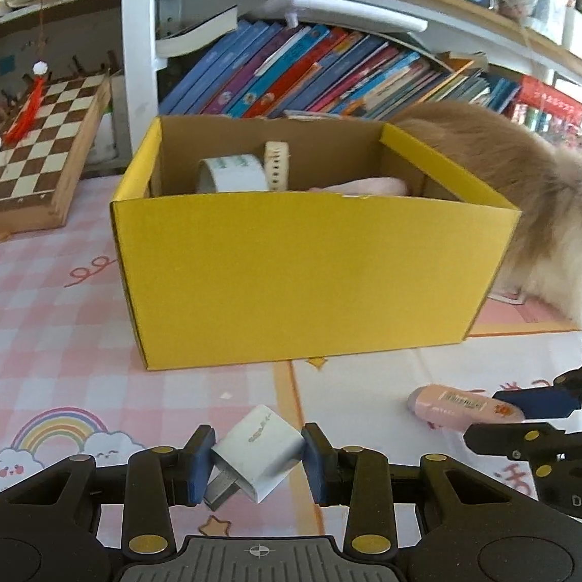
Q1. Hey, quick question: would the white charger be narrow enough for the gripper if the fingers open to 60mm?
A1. Yes

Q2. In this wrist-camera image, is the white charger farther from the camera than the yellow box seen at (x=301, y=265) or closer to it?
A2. Closer

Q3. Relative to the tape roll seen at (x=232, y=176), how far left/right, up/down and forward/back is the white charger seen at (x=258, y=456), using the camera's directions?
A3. Right by 23mm; down by 175mm; back by 164mm

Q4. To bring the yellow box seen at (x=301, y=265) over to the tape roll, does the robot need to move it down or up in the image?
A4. Up

